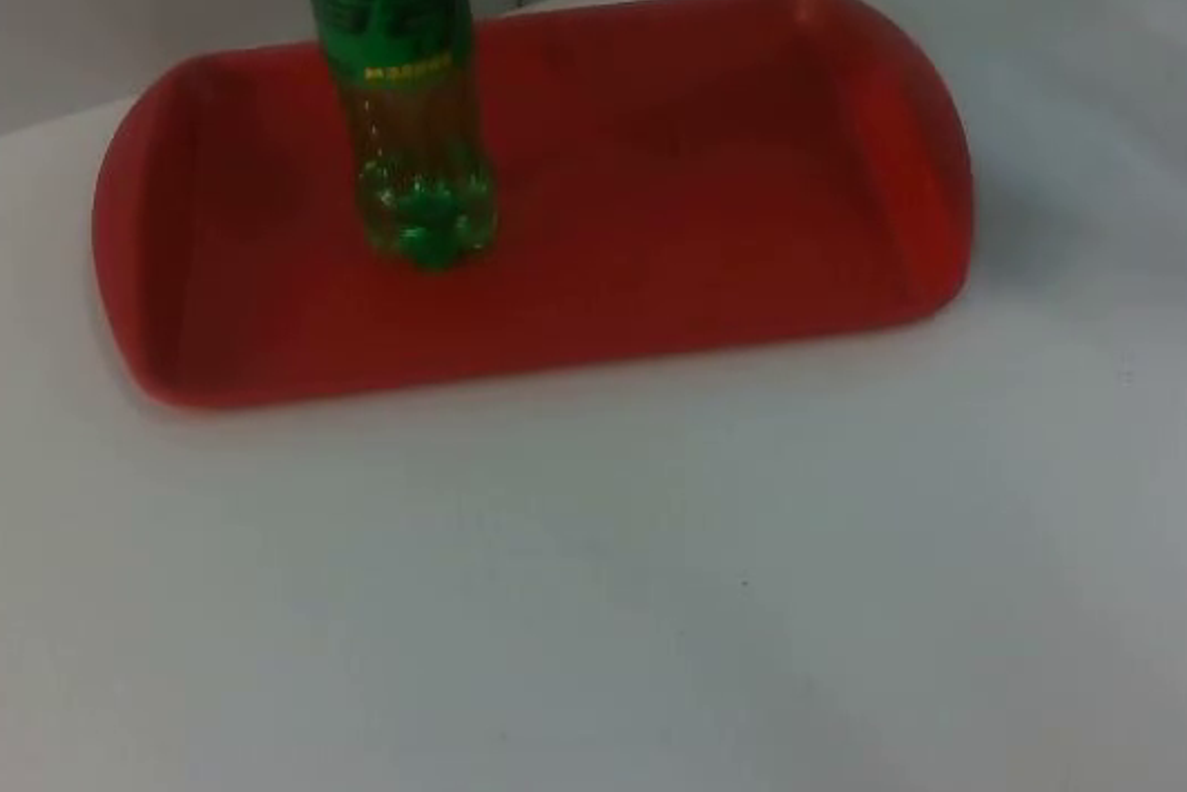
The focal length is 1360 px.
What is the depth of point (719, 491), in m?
0.524
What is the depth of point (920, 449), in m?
0.530
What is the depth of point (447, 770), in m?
0.453
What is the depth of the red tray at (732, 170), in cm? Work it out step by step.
True span: about 38.3 cm
Edge pixels: (94, 246), (964, 140)
Apparent span = sqrt((964 - 94)^2 + (246 - 140)^2) = 876 px
Depth = focal length * true span / apparent span = 1360 * 38.3 / 876 = 59.5 cm
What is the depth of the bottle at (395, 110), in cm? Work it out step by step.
True span: about 5.4 cm
Edge pixels: (346, 117), (477, 99)
Apparent span = sqrt((477 - 346)^2 + (117 - 99)^2) = 132 px
Depth = focal length * true span / apparent span = 1360 * 5.4 / 132 = 55.6 cm
